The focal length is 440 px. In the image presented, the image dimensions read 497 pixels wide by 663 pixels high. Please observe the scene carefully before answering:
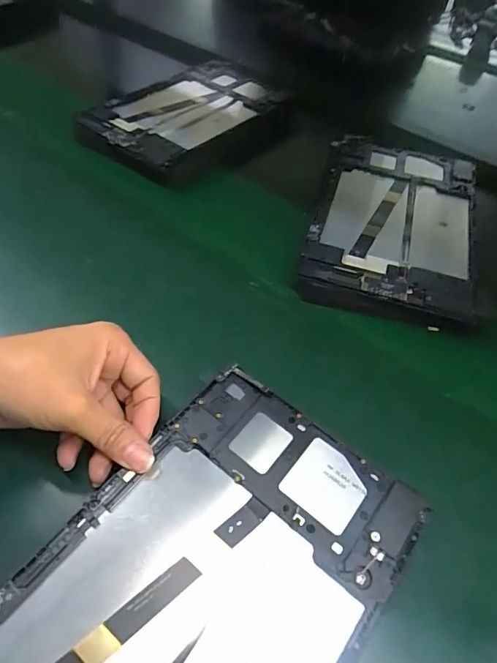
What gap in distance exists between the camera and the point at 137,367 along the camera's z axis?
271 millimetres

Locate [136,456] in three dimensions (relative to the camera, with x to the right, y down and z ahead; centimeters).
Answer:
(-6.3, 7.0, 24.9)

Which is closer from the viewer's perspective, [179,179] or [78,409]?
[78,409]

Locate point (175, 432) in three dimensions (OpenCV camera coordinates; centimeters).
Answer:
(-4.4, 6.1, 26.7)

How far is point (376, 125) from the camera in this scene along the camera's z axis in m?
0.616

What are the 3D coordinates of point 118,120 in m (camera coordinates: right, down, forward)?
(-0.145, -0.236, 0.498)

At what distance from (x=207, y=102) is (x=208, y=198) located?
5.43 inches

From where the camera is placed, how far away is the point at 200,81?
577 millimetres

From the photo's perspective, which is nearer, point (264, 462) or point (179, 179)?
point (264, 462)

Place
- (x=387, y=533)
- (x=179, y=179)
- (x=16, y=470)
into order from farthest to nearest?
1. (x=179, y=179)
2. (x=16, y=470)
3. (x=387, y=533)

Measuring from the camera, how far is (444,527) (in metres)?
0.266

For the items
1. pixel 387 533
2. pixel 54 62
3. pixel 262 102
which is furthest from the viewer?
pixel 54 62

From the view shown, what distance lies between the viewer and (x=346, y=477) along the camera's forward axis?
258mm

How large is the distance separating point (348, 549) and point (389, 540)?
23mm

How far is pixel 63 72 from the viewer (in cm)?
73.2

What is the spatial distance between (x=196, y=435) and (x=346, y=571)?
0.110 meters

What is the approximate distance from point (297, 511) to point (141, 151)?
38.3 cm

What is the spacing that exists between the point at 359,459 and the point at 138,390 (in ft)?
0.457

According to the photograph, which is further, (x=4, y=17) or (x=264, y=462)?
(x=4, y=17)

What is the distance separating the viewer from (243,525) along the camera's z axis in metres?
0.241

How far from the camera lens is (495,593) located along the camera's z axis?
24.4 cm

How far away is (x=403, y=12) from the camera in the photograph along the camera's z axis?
0.876 m

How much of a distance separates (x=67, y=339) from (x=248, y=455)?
4.94 inches
